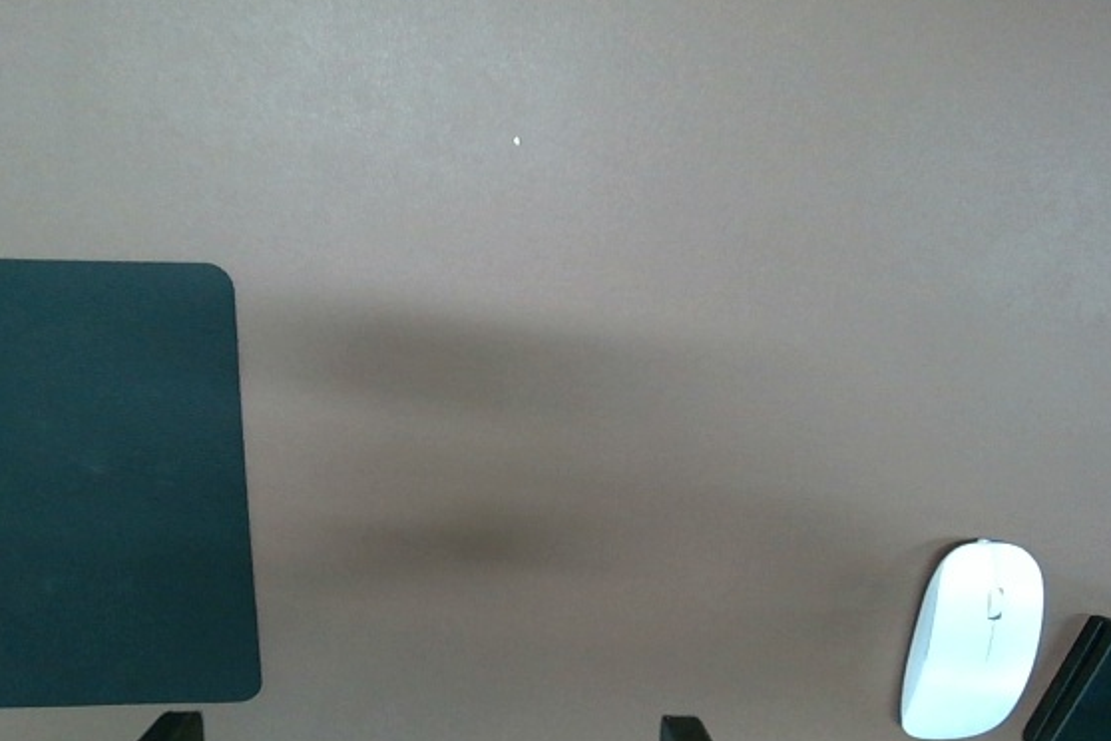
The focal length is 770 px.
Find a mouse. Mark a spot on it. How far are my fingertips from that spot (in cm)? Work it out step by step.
Where the fingertips would meet: at (433, 732), depth ≈ 16.4 cm
Mouse: at (978, 630), depth ≈ 37.1 cm
Ahead = object depth − fingertip depth = 37.1 − 16.4 = 20.7 cm
Right of the fingertips ≈ 25.1 cm
Down from the fingertips ≈ 3.0 cm
Distance = √(ahead² + right² + down²) = √(20.7² + 25.1² + 3.0²) = 32.7 cm
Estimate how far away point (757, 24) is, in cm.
30.2
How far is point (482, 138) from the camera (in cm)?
30.7
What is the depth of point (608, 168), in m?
0.314
